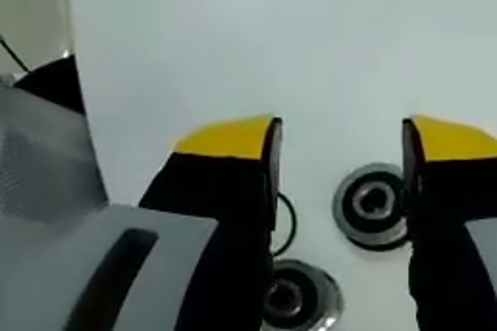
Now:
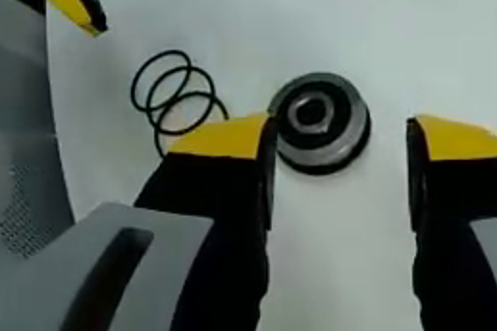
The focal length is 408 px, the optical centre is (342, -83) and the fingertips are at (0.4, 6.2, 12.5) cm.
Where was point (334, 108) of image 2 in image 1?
[394, 195]
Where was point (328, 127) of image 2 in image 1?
[390, 213]
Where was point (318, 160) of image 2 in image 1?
[380, 241]
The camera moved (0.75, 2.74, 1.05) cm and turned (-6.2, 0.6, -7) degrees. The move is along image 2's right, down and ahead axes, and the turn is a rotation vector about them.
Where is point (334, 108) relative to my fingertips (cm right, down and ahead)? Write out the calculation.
Same point in image 1: (394, 195)
Lens distortion: too large to triangulate
Depth ≈ 14.7 cm
Right of the camera ≈ -0.3 cm
Down from the camera ≈ 7.5 cm
Offset = (right, down, depth) - fingertips = (-0.3, 7.5, 14.7) - (0.4, 6.2, 12.5) = (-0.7, 1.3, 2.2) cm
Would closing now pinch that exact spot? no
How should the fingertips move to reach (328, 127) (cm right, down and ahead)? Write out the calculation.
Same point in image 1: (390, 213)
Lens distortion: too large to triangulate
Depth ≈ 14.1 cm
Right of the camera ≈ -0.5 cm
Down from the camera ≈ 8.1 cm
Offset = (right, down, depth) - fingertips = (-0.5, 8.1, 14.1) - (0.4, 6.2, 12.5) = (-0.9, 1.9, 1.6) cm
Would closing now pinch that exact spot? no
